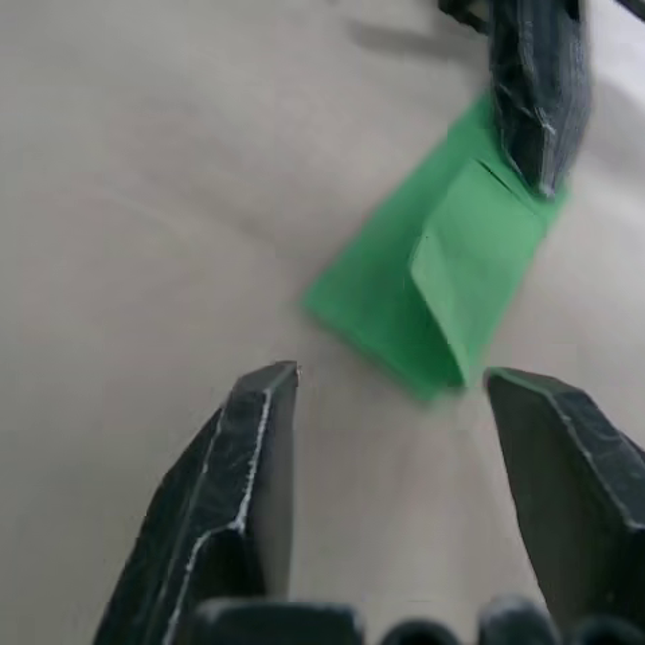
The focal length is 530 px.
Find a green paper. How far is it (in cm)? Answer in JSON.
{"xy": [422, 255], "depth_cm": 12.9}
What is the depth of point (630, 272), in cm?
16.7
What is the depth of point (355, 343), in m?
0.120
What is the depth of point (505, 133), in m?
0.168
